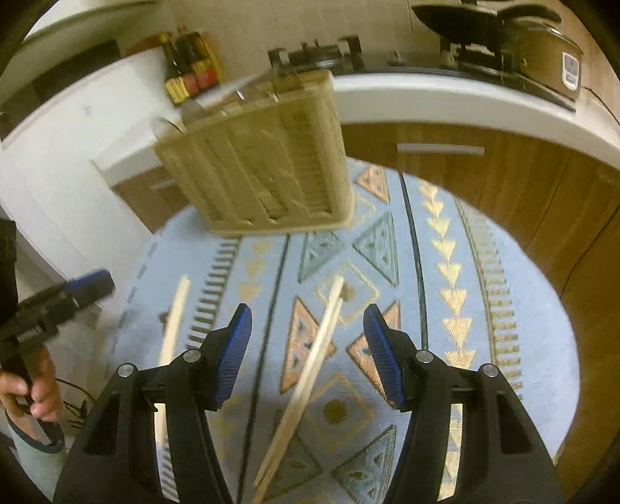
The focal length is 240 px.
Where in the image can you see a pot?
[550,54]

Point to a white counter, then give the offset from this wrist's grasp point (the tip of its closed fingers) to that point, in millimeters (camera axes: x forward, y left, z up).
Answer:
(445, 101), offset (92, -173, 229)

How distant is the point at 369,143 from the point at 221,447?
0.393 metres

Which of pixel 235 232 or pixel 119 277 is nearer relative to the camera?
pixel 235 232

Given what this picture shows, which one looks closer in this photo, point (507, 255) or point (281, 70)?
point (507, 255)

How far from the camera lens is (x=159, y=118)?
53.4 cm

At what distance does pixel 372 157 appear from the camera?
1.064 ft

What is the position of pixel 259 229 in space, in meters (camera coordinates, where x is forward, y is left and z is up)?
(0.270, 0.057, 0.027)

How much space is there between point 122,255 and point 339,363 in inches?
23.03

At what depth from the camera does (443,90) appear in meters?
0.210

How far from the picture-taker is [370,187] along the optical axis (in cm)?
27.4

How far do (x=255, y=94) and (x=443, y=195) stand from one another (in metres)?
0.233

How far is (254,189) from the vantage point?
0.218 m

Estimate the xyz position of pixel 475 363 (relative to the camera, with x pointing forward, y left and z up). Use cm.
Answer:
(13.6, -12.9, -8.6)

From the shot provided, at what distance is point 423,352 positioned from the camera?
76 millimetres

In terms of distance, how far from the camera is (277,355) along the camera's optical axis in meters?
0.185

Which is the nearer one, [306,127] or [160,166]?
[306,127]

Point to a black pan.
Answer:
(476,19)

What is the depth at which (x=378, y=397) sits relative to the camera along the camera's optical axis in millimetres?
146

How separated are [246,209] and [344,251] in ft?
0.366
